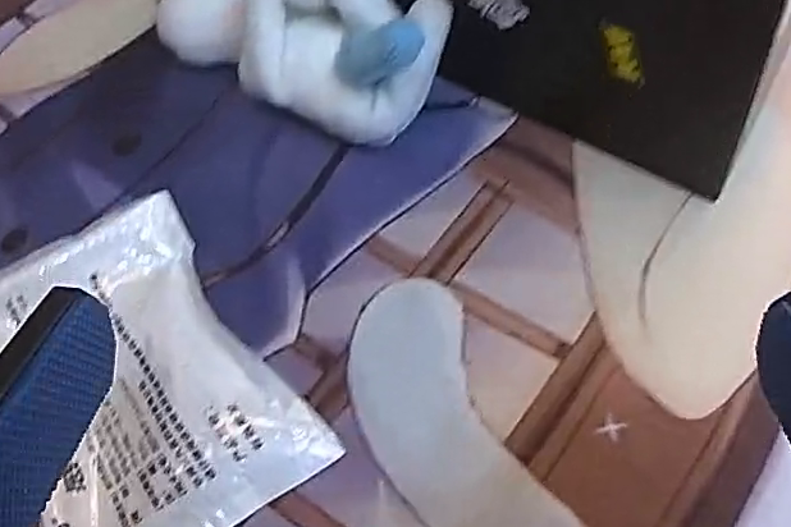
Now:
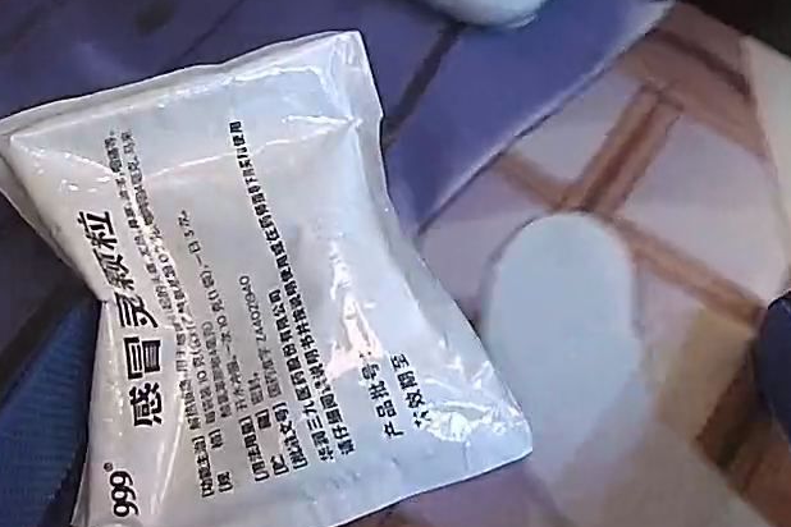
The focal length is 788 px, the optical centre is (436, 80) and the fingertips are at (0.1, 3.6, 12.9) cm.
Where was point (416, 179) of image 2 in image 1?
[307, 256]
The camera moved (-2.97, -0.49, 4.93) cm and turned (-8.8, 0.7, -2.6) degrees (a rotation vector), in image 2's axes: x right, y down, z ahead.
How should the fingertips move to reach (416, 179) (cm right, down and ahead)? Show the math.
Same point in image 1: (307, 256)
Lens distortion: small
With the camera's turn undone = (307, 256) rotated by (8.8, -0.7, 2.6) degrees = (295, 126)
Disparity in x = 295 - 416 = -121 px
Pixels from centre = 295 - 436 = -141 px
Depth = (focal length * move right - pixels from centre * move ahead) / disparity = (788 * (-2.97) - (-141) * 4.93) / (-121) = (-2340.36 - (-695.13)) / (-121) = -1645.23 / (-121) = 13.6 cm
Right of the camera = (x - centre x) * depth / focal length = (416 - 436) * 13.6 / 788 = -0.3 cm
Down from the camera = (y - centre y) * depth / focal length = (179 - 80) * 13.6 / 788 = 1.7 cm
Offset = (right, down, depth) - fingertips = (-0.3, 1.7, 13.6) - (0.1, 3.6, 12.9) = (-0.4, -1.9, 0.7) cm
Between the fingers? maybe
